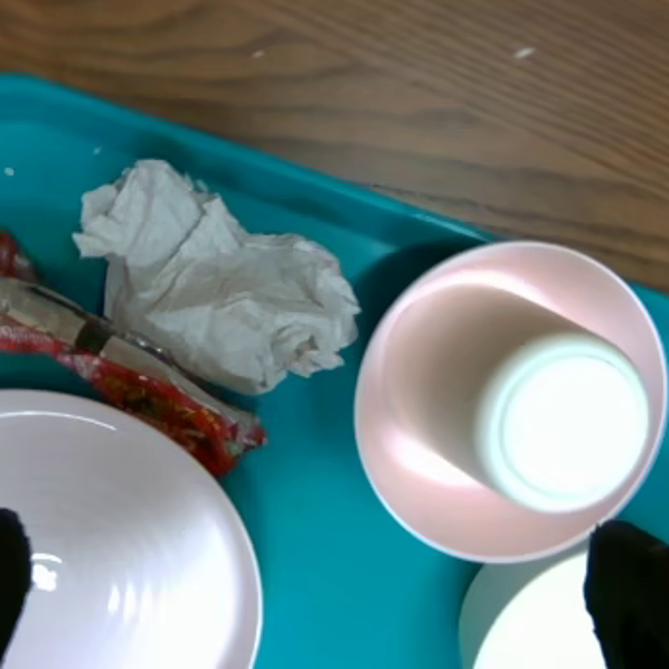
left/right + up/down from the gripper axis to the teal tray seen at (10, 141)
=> 4.6 in left, 1.2 in up.
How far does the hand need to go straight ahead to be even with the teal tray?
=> 7.0 in.
